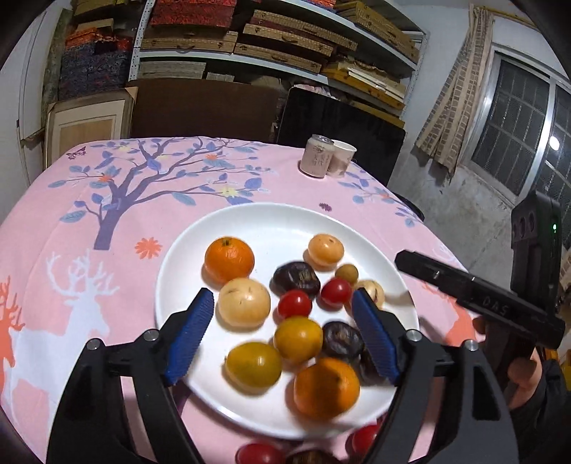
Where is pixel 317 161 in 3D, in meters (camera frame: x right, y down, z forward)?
(0.079, -0.166, 0.469)

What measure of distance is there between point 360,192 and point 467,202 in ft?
3.94

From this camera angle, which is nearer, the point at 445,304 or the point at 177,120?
the point at 445,304

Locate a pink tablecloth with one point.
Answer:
(71, 221)

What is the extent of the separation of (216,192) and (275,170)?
170 millimetres

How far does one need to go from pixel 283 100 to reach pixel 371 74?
0.75 metres

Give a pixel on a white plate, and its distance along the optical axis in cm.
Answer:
(200, 236), 21.3 cm

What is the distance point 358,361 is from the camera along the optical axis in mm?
164

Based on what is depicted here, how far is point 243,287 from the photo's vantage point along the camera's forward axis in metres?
0.17

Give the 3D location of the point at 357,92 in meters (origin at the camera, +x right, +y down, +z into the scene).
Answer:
(0.514, -0.979, 1.218)

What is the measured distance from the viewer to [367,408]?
0.390 ft

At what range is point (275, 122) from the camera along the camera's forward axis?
1.23m

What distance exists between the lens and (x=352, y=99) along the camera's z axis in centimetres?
130.3

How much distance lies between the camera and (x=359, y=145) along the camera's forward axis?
137.6cm

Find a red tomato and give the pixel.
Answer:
(294,303)

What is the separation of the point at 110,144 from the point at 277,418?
24.13 inches

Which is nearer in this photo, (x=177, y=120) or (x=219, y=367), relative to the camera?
(x=219, y=367)

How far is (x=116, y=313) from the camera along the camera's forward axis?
0.476 feet

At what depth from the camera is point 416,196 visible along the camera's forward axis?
4.813 ft

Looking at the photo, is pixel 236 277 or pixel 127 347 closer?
pixel 127 347

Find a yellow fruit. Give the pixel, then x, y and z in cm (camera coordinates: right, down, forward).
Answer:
(298, 339), at (1.1, 7.4, 14.3)
